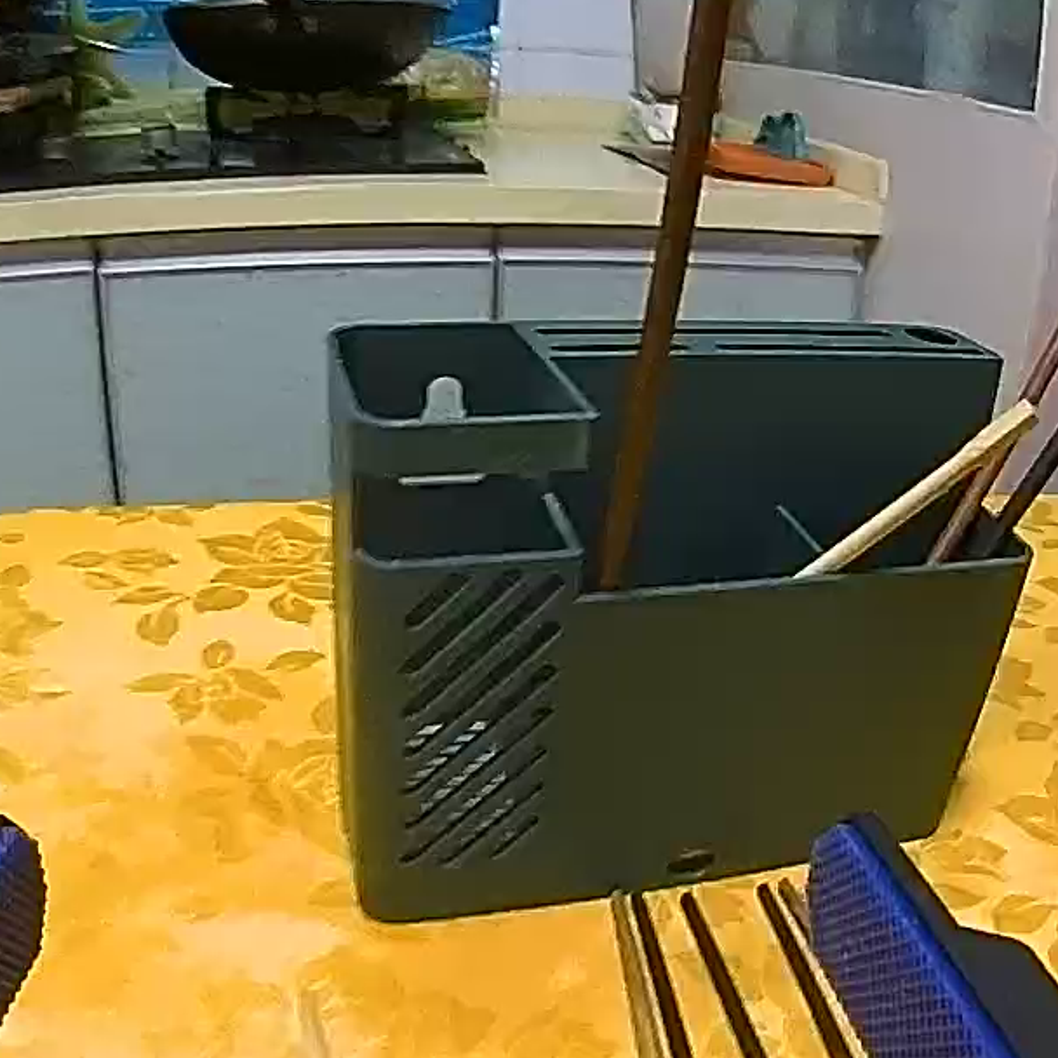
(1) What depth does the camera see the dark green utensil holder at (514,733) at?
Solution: 28.7cm
